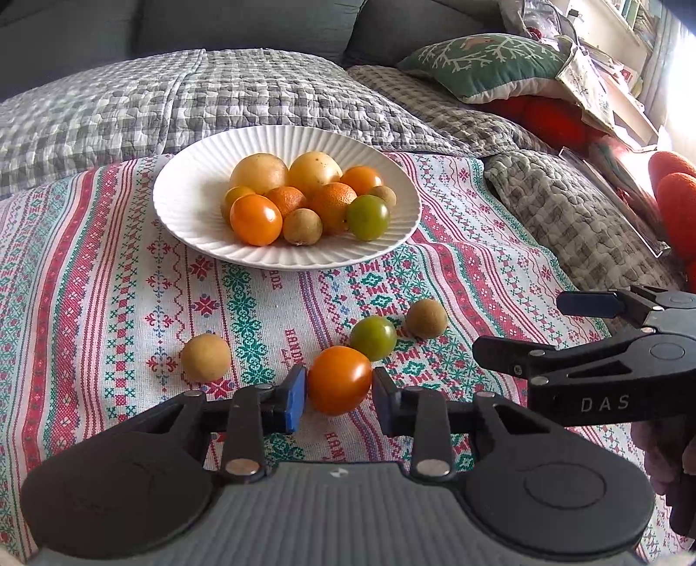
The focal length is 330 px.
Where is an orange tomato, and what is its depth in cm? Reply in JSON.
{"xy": [339, 378], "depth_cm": 14.2}
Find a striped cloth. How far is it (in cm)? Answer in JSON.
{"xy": [102, 297], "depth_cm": 17.6}
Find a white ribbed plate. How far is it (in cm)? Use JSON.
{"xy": [192, 183], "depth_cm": 23.7}
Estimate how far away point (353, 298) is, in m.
0.223
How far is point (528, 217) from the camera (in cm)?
35.6
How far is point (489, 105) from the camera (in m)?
0.467
